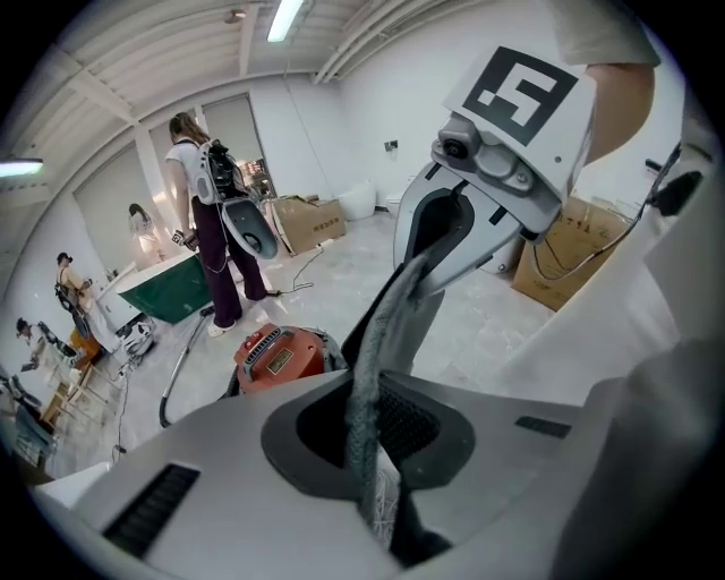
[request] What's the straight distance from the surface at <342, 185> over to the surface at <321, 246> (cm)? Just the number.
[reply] 168.5
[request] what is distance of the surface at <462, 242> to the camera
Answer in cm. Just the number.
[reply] 11.1
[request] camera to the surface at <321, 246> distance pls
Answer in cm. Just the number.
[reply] 204.8
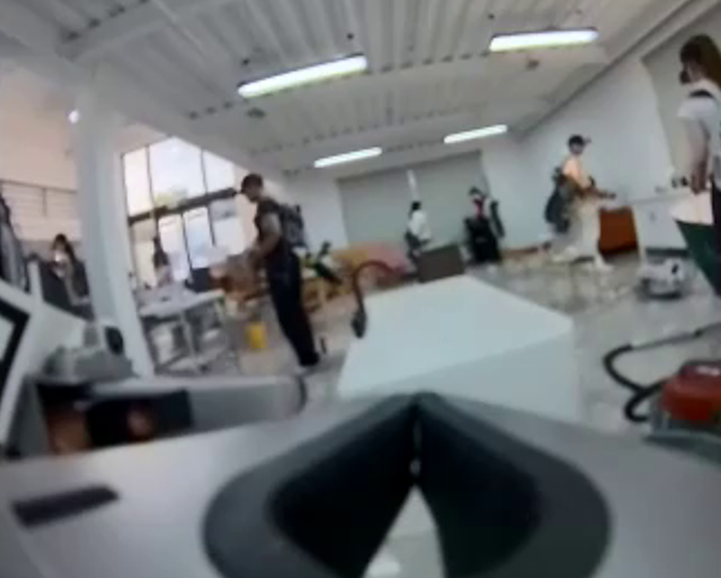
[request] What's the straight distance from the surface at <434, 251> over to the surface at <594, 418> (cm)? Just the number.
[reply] 254.2
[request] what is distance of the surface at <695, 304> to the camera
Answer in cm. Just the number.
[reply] 172.6
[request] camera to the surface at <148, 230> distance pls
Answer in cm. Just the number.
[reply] 464.9
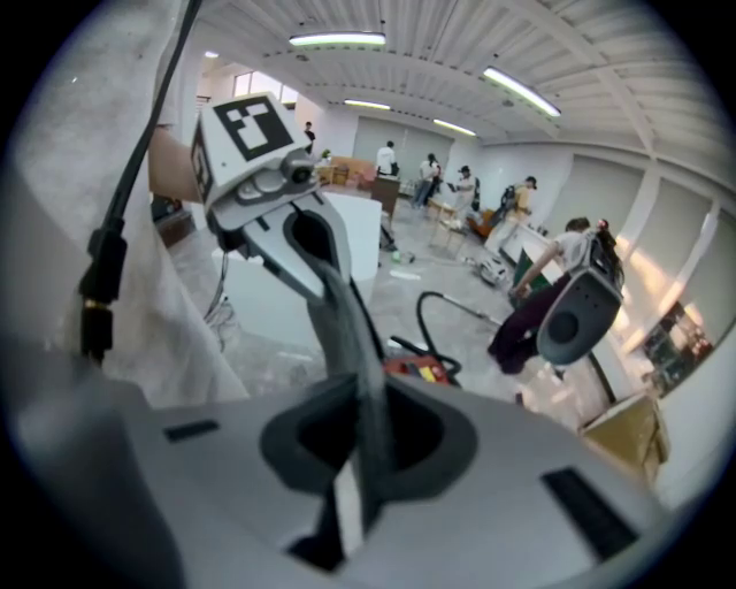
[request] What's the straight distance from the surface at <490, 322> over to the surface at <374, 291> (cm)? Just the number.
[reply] 115.6
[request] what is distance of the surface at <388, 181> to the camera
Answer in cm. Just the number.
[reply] 265.8
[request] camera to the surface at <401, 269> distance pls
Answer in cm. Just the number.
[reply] 189.1
